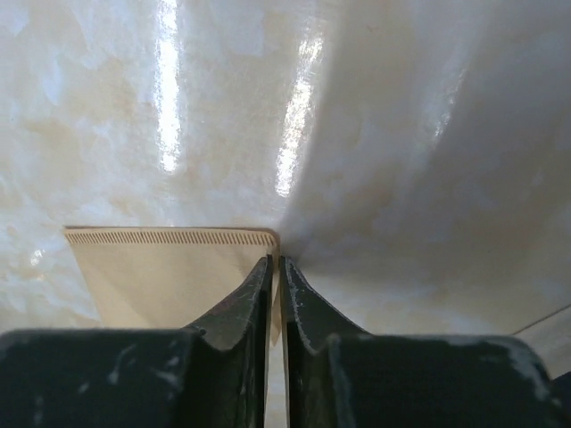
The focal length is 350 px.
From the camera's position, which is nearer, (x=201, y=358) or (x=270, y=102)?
(x=201, y=358)

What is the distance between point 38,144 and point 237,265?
0.10m

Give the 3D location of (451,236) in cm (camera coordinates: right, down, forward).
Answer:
(5.9, 0.7, 12.5)

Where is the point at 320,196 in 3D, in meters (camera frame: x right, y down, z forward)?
(0.013, -0.008, 0.129)

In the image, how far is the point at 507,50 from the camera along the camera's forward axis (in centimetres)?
9.1

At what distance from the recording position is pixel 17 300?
232mm

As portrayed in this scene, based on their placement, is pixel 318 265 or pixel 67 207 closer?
pixel 318 265

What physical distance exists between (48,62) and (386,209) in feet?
0.45

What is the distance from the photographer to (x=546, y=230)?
114 mm

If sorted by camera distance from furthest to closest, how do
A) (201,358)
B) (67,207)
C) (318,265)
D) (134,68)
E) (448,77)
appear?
(67,207) > (318,265) > (134,68) > (448,77) > (201,358)

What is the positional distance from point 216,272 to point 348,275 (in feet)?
0.20

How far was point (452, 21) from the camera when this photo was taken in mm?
91

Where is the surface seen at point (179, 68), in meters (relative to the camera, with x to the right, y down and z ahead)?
(-0.036, -0.050, 0.117)

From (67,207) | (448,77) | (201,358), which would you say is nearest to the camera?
(201,358)

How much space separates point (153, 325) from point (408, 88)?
175mm

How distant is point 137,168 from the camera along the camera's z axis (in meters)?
0.14

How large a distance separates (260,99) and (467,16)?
0.205ft

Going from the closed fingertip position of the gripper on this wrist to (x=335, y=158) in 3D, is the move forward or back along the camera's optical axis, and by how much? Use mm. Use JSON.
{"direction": "back", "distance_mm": 29}

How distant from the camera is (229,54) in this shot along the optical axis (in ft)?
0.36

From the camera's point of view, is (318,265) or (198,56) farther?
(318,265)

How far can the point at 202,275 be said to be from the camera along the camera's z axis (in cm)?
16.6

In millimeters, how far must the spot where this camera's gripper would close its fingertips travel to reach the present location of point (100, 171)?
86

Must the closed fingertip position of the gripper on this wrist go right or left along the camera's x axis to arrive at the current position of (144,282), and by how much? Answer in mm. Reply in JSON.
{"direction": "left", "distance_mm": 69}

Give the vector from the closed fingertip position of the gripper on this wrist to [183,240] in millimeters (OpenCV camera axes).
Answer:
(-43, -10, 10)

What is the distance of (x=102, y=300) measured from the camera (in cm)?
19.9

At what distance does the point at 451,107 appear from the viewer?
0.10m

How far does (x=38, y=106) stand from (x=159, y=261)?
0.271ft
